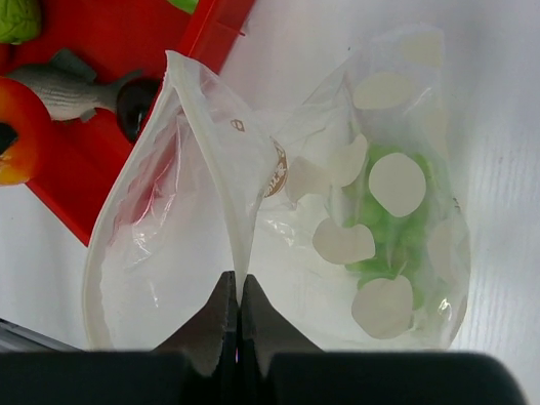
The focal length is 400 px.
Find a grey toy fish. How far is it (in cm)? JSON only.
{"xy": [63, 82], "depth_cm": 41.9}
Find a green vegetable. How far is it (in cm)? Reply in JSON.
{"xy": [4, 5], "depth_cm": 40.1}
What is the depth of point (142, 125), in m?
0.346
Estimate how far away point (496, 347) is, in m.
0.304
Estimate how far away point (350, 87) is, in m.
0.313
